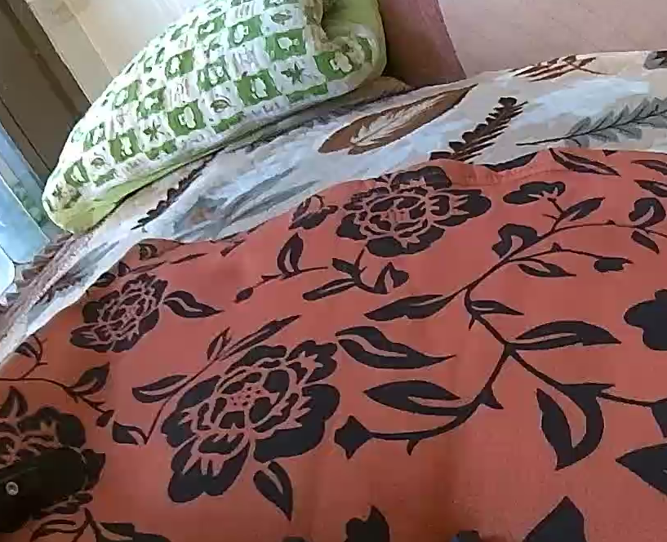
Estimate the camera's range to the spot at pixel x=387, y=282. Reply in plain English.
It's roughly 20.5 centimeters from the lens.
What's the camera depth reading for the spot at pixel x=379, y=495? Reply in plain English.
About 11.6 centimeters from the camera.
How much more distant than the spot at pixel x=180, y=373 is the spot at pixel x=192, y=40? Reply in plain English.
Close to 37.3 centimeters.
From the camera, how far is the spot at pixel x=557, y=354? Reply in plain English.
13.4 centimeters or so.
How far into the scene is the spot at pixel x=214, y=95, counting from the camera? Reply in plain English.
I'd say 56.2 centimeters.
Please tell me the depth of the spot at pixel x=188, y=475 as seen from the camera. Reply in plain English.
It's about 15.0 centimeters away.
